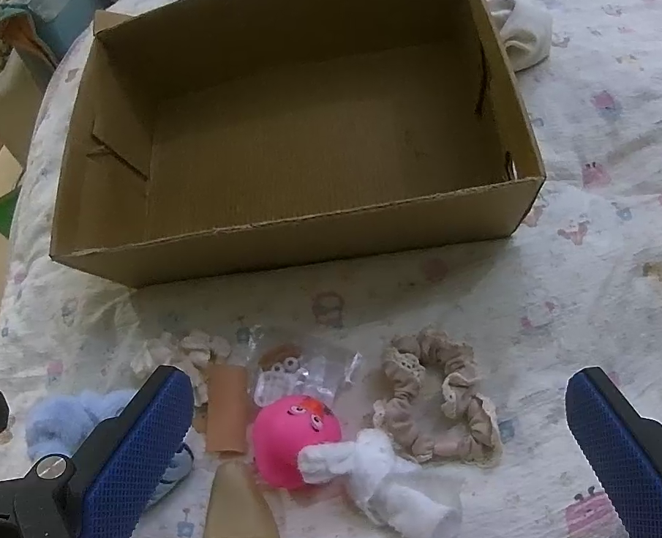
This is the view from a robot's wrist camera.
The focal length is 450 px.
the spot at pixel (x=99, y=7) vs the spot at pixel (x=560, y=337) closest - The spot at pixel (x=560, y=337)
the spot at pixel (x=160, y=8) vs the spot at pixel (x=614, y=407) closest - The spot at pixel (x=614, y=407)
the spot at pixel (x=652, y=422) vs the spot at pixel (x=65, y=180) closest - The spot at pixel (x=652, y=422)
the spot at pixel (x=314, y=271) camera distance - 0.289 m
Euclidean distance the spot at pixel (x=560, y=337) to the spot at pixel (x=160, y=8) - 0.334 m
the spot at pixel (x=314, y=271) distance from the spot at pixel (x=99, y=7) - 0.692 m
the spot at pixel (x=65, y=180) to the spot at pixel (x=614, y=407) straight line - 0.303 m
